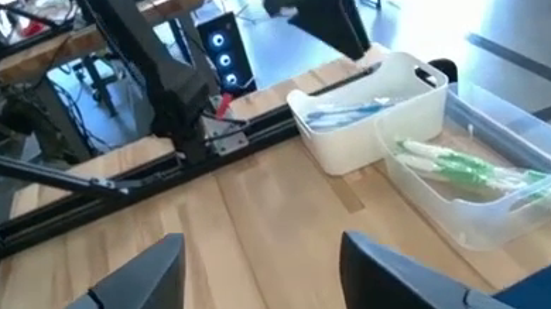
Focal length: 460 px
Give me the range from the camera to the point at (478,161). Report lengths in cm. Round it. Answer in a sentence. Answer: The point at (478,161) is at a depth of 56 cm.
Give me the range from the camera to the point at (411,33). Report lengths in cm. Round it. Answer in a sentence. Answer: The point at (411,33) is at a depth of 273 cm.
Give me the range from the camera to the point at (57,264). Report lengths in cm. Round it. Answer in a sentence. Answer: The point at (57,264) is at a depth of 65 cm.
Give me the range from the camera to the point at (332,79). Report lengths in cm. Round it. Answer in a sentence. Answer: The point at (332,79) is at a depth of 86 cm.
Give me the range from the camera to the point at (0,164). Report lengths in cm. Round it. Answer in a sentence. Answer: The point at (0,164) is at a depth of 61 cm.
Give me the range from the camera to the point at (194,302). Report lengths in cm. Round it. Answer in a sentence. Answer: The point at (194,302) is at a depth of 54 cm.
